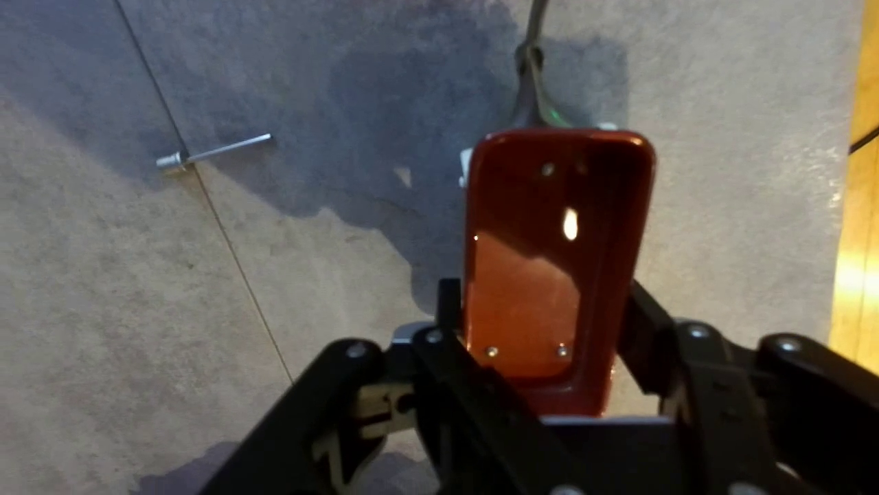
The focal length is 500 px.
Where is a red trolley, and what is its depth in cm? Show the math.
Location: (555, 276)
Endpoints: (464, 263), (633, 277)
Apparent size = sqrt((633 - 464)**2 + (277 - 263)**2) = 170 px
True size ~ 5.1 cm
Depth = focal length * true size / apparent size = 500 * 5.1 / 170 = 15.0 cm
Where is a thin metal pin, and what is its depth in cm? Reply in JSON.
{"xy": [229, 147], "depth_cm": 16.8}
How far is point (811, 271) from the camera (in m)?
0.192
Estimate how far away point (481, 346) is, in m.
0.170
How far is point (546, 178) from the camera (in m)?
0.146
